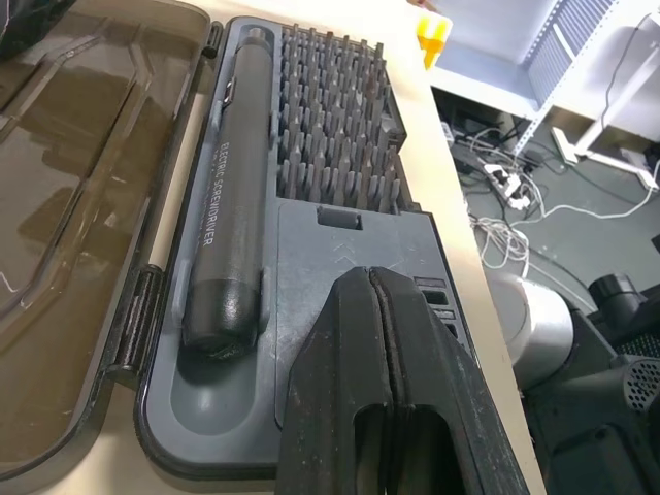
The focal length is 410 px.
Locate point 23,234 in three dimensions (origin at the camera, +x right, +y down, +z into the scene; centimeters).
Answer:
(-8.2, -0.4, 10.7)

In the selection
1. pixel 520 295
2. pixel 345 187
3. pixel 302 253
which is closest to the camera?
pixel 302 253

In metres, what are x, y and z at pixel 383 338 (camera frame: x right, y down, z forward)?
(0.009, 0.015, 0.067)

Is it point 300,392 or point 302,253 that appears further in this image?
point 302,253

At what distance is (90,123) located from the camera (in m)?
0.141

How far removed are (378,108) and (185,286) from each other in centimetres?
11.4

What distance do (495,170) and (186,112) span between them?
1377 mm

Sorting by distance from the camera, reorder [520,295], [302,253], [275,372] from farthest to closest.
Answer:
[520,295], [302,253], [275,372]

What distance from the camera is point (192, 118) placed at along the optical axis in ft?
0.525

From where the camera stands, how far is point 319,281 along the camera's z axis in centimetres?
10.8

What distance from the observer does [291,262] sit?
0.362ft

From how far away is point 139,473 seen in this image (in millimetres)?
84

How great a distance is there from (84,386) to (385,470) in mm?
71

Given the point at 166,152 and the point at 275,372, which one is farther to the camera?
the point at 166,152

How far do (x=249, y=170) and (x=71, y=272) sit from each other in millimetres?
54

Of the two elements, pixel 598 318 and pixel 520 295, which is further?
pixel 598 318

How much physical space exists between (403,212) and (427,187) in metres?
0.048

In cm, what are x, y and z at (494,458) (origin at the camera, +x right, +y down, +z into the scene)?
(2.2, 2.8, 5.3)

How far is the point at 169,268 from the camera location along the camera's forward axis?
10.2 centimetres

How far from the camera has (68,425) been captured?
0.279ft

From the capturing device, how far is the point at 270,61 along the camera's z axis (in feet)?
0.552

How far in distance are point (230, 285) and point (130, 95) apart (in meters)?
0.112

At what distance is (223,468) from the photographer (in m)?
0.078
